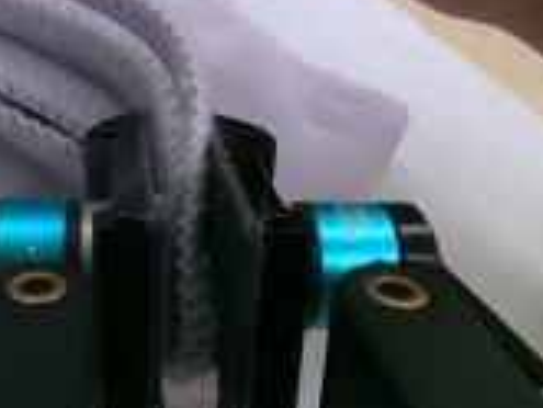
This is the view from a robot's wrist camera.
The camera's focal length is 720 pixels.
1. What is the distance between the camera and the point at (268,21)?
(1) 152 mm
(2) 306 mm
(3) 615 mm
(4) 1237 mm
(2) 306 mm
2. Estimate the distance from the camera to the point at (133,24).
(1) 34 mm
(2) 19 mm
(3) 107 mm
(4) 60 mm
(3) 107 mm
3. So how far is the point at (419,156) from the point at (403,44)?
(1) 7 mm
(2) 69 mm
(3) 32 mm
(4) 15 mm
(2) 69 mm
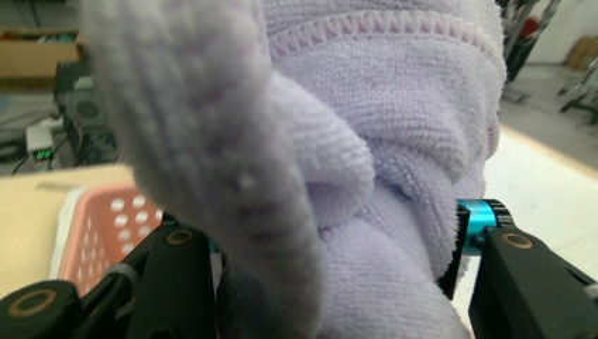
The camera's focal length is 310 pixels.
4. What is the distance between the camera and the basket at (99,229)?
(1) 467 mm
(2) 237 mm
(2) 237 mm
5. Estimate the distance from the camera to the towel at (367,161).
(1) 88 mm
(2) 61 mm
(2) 61 mm
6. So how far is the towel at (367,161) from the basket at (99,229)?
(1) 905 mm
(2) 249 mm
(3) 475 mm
(2) 249 mm
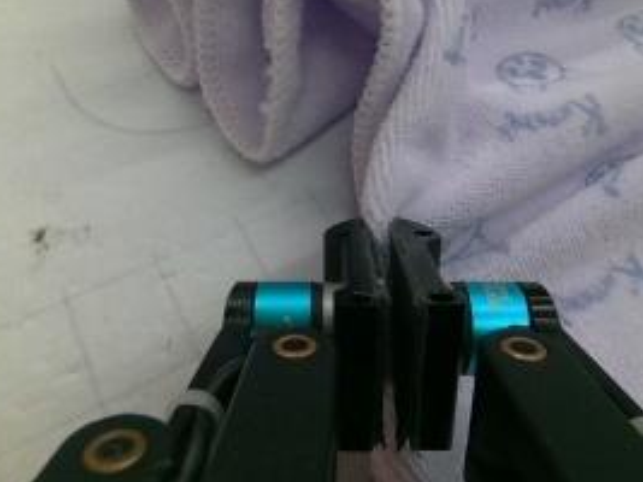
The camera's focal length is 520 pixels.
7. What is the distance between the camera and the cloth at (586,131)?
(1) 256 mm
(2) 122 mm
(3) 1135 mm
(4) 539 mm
(2) 122 mm
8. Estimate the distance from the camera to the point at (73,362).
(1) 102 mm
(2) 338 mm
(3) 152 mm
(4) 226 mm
(1) 102 mm
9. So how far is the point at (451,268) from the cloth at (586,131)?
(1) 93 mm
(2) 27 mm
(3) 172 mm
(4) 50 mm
(4) 50 mm
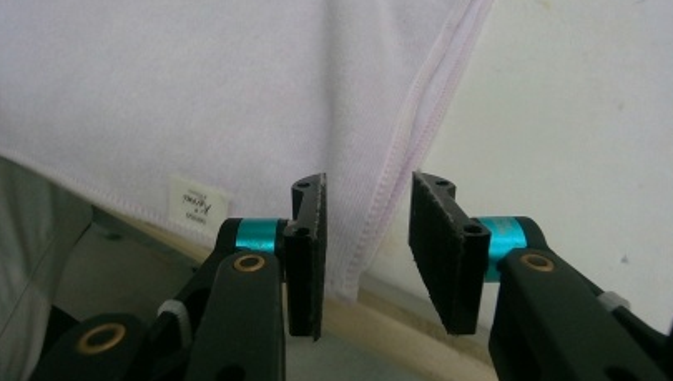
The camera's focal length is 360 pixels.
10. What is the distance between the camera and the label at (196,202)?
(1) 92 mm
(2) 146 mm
(2) 146 mm
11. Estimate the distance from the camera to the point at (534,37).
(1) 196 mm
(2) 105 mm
(1) 196 mm
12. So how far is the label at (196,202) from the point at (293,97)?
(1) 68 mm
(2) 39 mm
(1) 68 mm
